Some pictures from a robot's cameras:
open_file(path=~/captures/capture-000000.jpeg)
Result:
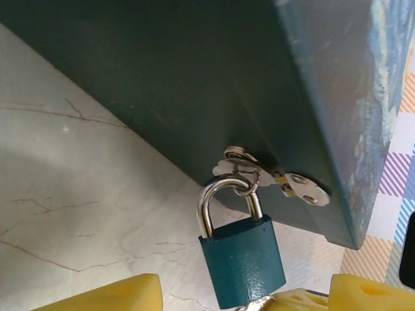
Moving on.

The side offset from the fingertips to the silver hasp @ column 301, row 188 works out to 1.7 centimetres right.
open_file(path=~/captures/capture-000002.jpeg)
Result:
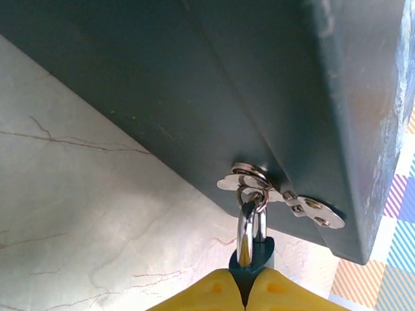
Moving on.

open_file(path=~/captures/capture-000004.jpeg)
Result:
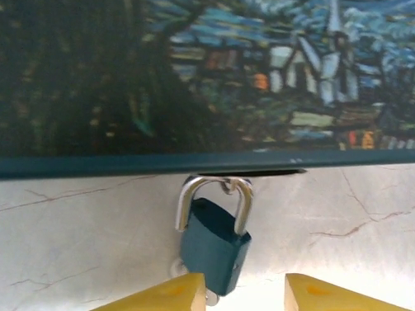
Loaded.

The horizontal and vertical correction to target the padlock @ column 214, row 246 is 0.9 centimetres left and 0.7 centimetres up.
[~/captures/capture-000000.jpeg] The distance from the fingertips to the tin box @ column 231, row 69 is 6.3 centimetres.
